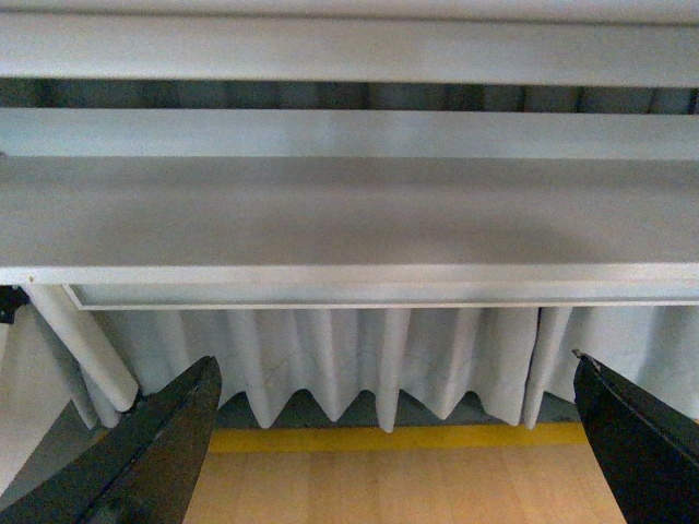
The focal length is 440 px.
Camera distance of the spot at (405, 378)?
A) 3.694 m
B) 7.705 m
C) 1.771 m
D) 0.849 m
D) 0.849 m
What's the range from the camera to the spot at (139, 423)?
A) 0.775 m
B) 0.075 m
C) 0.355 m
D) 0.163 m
B) 0.075 m
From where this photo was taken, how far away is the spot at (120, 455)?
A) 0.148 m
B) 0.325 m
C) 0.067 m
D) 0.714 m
C) 0.067 m
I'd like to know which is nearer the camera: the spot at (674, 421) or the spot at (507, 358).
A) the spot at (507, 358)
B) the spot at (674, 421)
B) the spot at (674, 421)
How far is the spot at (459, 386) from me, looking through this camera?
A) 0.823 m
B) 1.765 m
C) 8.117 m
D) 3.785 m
A) 0.823 m
